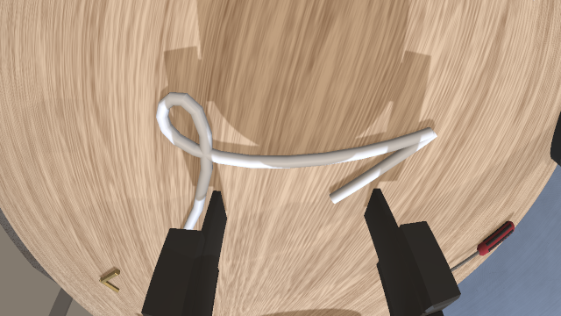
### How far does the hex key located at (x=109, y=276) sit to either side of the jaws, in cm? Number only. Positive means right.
-20.2

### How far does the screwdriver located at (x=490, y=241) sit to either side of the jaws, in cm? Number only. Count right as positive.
+22.0

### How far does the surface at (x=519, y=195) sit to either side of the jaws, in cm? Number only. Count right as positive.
+24.0

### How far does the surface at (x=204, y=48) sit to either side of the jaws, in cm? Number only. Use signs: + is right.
-3.8

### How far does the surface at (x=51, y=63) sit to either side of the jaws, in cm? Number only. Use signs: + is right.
-13.5

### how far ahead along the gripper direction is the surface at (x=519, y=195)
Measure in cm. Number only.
0.5

